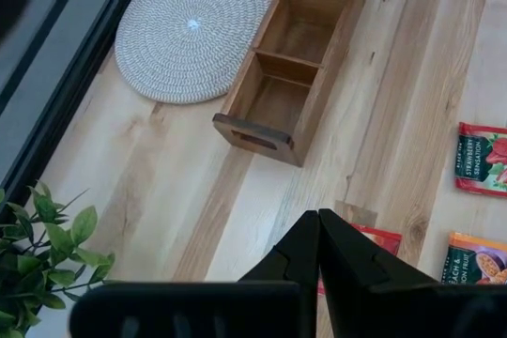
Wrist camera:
the dark green label at column 474, row 146 grip opening (cm): 2.5
larger camera distance the brown wooden three-part tray or the dark green label at column 474, row 146: brown wooden three-part tray
